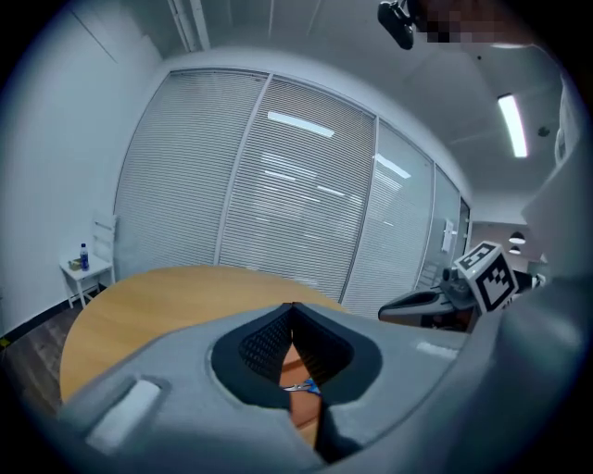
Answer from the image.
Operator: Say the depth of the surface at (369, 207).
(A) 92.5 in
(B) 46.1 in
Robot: B
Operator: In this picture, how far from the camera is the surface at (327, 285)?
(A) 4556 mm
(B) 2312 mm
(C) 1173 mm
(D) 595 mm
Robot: C
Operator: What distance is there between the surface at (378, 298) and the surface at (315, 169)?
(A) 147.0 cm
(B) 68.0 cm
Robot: A
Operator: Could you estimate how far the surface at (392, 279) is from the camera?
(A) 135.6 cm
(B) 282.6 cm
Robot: A
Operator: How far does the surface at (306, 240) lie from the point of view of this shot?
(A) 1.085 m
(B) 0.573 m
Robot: A
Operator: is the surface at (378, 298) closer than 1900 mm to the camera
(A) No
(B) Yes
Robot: B
